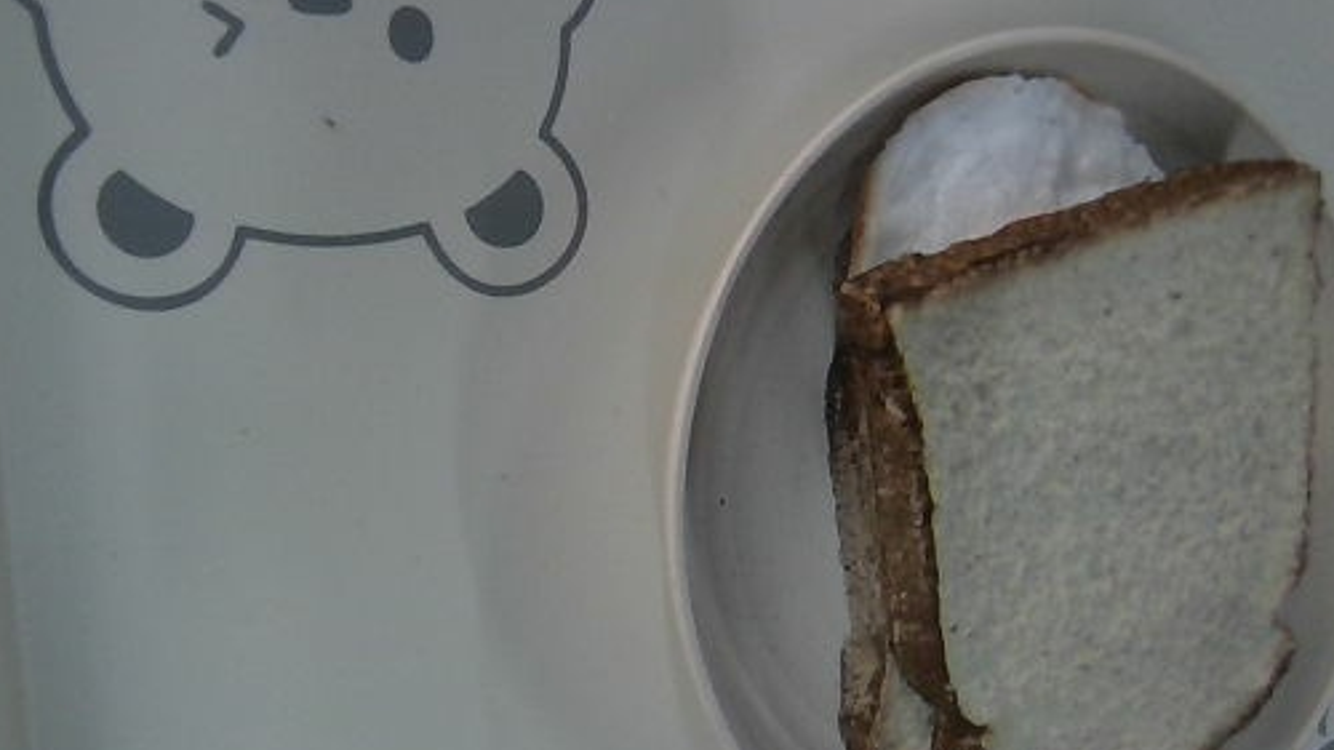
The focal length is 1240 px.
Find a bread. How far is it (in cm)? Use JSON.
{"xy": [1071, 393], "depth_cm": 24.3}
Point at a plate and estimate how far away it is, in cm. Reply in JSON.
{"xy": [751, 519], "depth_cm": 26.5}
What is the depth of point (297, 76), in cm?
22.8
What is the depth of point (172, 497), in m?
0.23
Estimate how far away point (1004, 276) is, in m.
0.23
